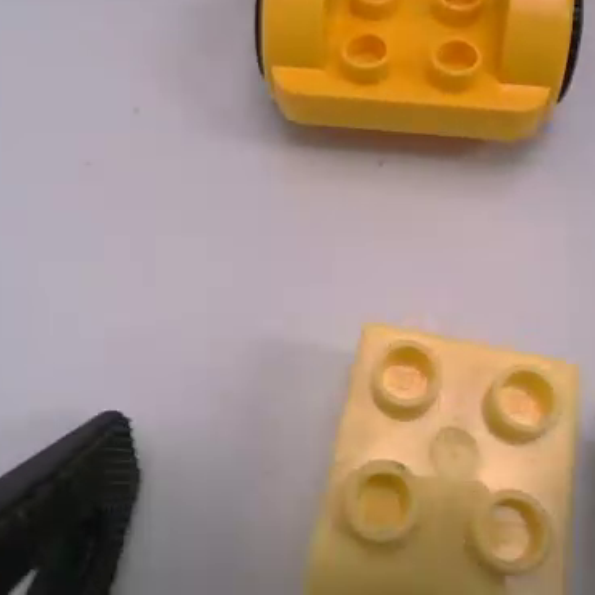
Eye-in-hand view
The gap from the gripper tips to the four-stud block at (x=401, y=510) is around 1.4 cm.
